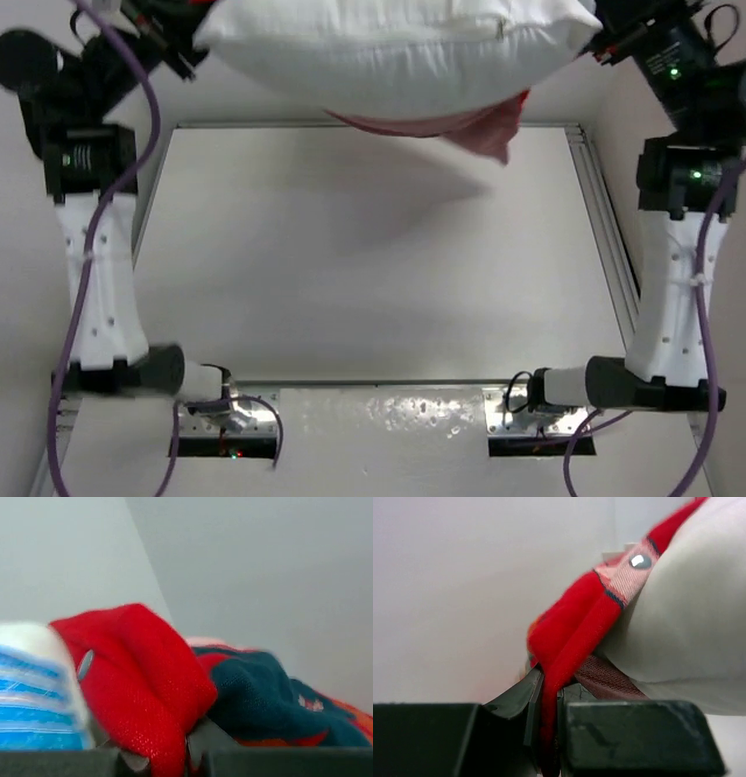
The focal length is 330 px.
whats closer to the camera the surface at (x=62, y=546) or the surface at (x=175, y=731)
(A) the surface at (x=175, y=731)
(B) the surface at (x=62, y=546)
A
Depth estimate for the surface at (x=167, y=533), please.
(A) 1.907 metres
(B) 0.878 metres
B
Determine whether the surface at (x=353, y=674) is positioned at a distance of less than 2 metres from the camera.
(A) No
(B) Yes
B
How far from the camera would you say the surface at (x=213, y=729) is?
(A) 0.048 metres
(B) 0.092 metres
B
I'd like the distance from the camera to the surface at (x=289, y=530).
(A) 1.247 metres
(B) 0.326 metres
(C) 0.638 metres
C
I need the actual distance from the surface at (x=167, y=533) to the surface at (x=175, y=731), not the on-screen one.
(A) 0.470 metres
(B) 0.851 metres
B
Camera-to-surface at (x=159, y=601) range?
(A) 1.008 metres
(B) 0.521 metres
A
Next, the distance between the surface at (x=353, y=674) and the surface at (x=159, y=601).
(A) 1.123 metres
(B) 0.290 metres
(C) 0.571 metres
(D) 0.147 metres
C
